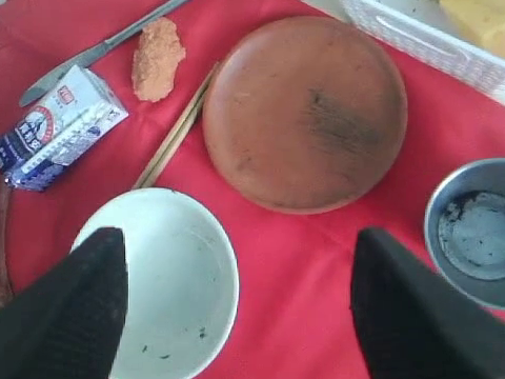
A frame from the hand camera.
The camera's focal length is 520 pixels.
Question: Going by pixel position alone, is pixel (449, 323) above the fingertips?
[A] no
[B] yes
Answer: [A] no

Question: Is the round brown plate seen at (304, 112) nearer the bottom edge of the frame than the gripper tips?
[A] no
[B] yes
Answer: [A] no

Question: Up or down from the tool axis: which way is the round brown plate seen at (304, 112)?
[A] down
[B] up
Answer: [A] down

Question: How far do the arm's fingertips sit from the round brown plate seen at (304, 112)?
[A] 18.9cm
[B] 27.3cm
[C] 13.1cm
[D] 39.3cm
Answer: [B] 27.3cm

